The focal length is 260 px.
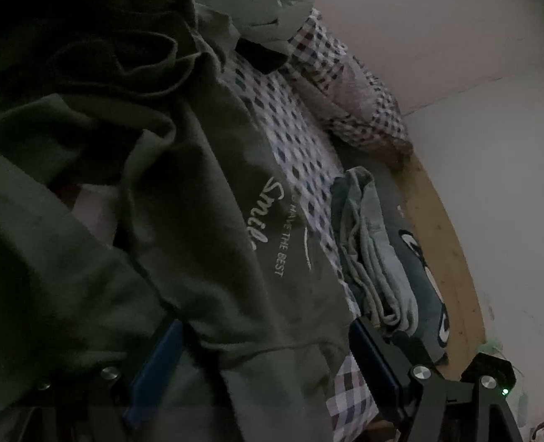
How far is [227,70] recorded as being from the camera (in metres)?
0.37

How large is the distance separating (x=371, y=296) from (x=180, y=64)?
45.1cm

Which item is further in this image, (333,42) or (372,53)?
(372,53)

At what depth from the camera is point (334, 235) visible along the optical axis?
538 millimetres

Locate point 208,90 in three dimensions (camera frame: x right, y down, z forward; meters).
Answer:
(-0.036, -0.079, 0.136)

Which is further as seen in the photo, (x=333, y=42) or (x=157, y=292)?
(x=333, y=42)

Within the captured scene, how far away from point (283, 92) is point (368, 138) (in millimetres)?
539

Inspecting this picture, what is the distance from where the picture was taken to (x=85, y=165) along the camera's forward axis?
9.9 centimetres

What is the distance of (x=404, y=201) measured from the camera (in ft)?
3.85

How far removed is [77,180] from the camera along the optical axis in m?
0.10

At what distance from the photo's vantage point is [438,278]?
3.049 ft

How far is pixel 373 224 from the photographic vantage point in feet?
1.73

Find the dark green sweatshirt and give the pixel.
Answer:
[194, 197]

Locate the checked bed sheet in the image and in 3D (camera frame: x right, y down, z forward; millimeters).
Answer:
(302,172), at (56, -91, 469)

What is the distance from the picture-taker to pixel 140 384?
2.38 inches

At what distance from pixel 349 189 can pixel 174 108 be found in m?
0.46

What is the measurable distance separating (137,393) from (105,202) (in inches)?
3.54

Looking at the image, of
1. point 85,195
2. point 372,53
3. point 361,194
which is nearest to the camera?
point 85,195

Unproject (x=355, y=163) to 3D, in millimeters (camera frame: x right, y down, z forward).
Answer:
(366, -260, 1070)
